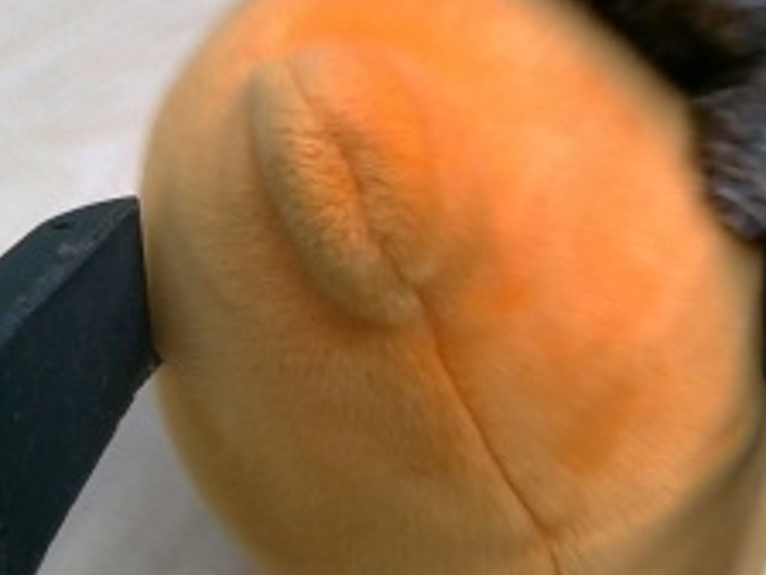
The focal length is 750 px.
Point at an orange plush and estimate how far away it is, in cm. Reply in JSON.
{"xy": [473, 415], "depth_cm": 7.4}
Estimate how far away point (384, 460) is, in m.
0.079
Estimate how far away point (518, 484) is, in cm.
7.5
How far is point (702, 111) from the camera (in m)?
0.086
